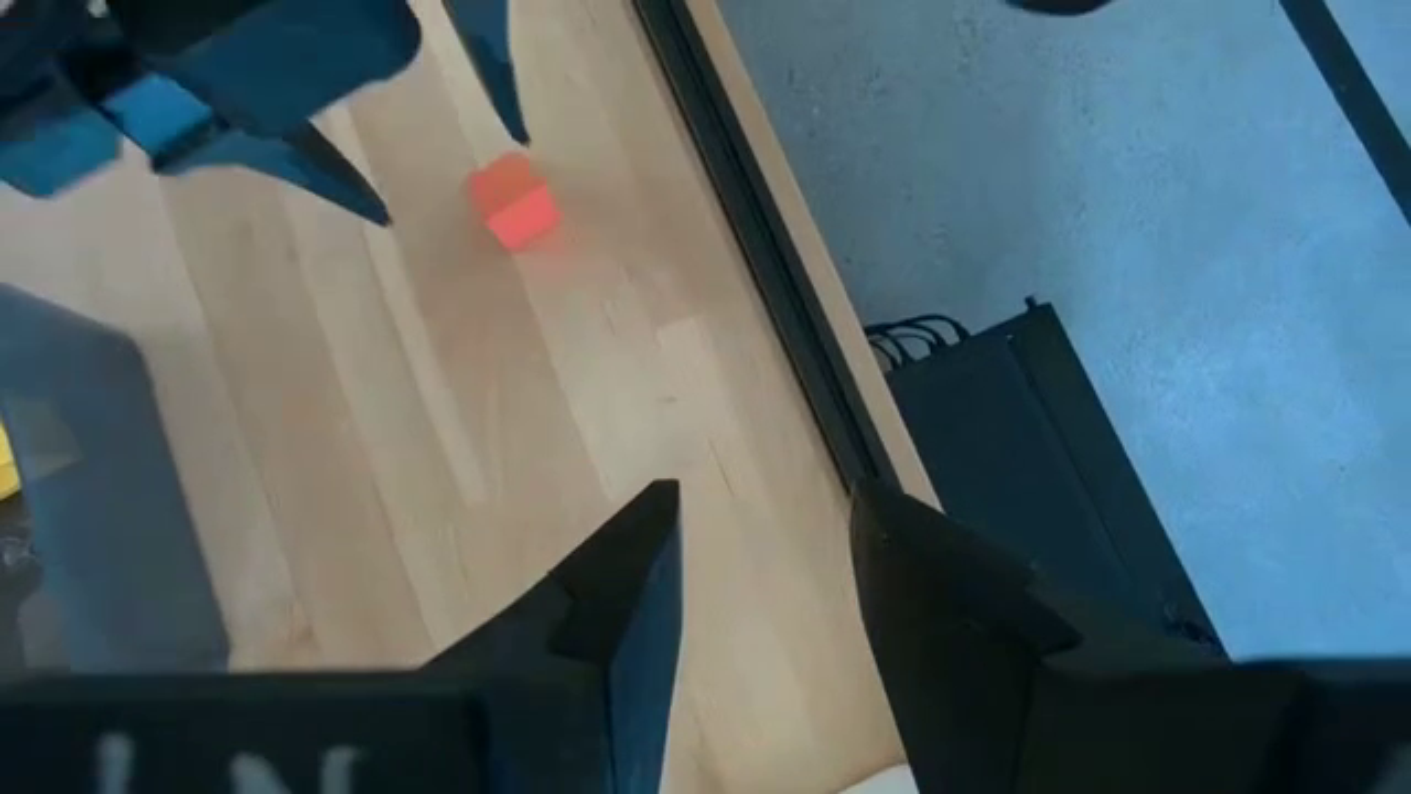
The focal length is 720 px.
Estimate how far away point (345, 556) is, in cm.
31.5
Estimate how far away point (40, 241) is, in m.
0.330
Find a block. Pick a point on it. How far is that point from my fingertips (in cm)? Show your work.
Where the fingertips would meet: at (776, 517), depth ≈ 10.9 cm
Block: at (512, 199), depth ≈ 30.4 cm
Forward = object depth − fingertip depth = 30.4 − 10.9 = 19.5 cm
Right of the fingertips ≈ -9.4 cm
Down from the fingertips ≈ -10.2 cm
Distance = √(forward² + right² + down²) = √(19.5² + (-9.4)² + (-10.2)²) = 23.9 cm
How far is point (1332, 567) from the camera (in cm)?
105.2
